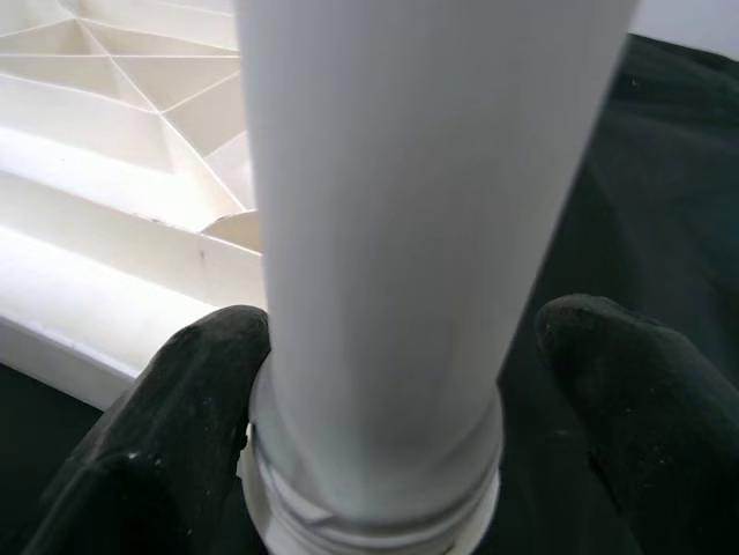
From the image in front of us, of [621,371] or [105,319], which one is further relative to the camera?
[105,319]

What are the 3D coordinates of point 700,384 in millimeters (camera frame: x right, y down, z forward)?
(45, 15, 63)

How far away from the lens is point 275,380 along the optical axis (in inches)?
2.84

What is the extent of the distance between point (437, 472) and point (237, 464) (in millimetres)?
32

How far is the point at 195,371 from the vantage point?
0.217 feet

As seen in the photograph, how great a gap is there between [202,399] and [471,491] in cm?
4.1

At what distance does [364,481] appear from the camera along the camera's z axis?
0.204 ft

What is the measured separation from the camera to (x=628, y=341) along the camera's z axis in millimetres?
73

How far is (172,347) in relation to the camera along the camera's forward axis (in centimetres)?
6.9

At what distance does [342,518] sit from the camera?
0.064 m

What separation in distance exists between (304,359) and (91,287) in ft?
0.462

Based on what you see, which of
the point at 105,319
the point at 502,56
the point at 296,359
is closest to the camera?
the point at 502,56

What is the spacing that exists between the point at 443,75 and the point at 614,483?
0.064m

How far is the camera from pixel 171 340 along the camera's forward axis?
0.071 m

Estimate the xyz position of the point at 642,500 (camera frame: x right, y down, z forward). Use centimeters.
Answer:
(3.8, 3.1, 6.5)

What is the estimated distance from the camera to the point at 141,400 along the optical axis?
0.061 m

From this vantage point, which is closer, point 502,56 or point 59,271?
point 502,56

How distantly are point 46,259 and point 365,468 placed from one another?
0.553 ft

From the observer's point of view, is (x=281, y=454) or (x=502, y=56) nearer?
(x=502, y=56)

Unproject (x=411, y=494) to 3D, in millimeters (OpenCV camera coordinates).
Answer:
(6, 30, 63)

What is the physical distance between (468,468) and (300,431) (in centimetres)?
2.5

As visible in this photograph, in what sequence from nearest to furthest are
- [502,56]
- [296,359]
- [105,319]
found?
[502,56] → [296,359] → [105,319]

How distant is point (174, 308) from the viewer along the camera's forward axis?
6.35 inches
